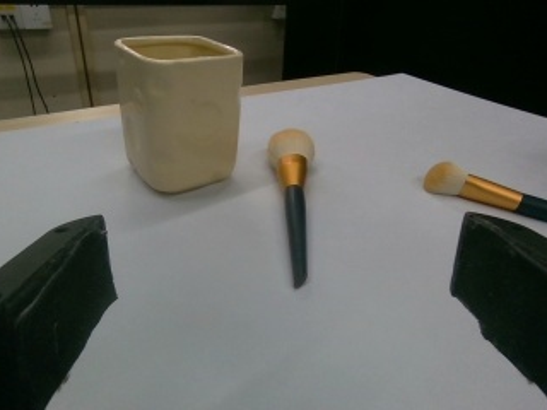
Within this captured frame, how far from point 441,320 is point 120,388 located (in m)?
0.182

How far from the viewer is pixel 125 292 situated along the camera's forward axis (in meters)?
0.213

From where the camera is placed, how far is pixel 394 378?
19.1 centimetres

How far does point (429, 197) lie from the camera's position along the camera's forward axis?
349 millimetres

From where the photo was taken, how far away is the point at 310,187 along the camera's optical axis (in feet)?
1.112

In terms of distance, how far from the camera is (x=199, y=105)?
10.56 inches

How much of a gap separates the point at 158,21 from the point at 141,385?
158.0 cm

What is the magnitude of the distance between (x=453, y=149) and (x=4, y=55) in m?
1.370

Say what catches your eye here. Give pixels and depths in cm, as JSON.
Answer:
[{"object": "cream square cup", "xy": [178, 108], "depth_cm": 25.9}, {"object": "wall socket", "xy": [19, 16], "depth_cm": 112.5}]

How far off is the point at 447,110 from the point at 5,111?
1.377 m

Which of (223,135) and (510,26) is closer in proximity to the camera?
(223,135)

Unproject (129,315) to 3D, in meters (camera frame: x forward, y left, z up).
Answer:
(0.201, 0.081, -0.062)

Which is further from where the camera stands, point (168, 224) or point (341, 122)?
point (341, 122)

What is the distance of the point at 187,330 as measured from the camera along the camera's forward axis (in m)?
0.198

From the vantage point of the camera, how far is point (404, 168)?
392 mm

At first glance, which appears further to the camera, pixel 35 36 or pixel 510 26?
pixel 35 36

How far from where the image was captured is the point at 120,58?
0.876 feet

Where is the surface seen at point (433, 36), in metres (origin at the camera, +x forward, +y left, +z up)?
(1.206, -0.502, 0.532)
